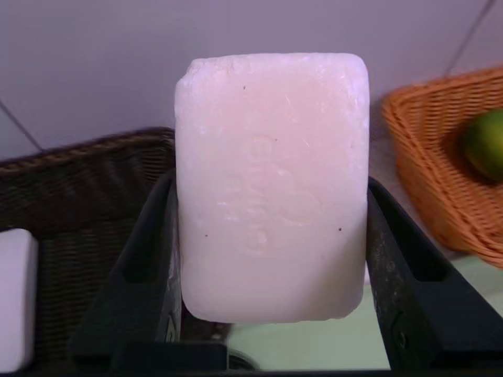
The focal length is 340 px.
What's the distance to the small white bar from the camera position, in centimeters? Just the number. 10.9
The small white bar — real length, in centimeters? Just the number. 8.9
Is the width of the small white bar above 10 cm? Return a boolean. False
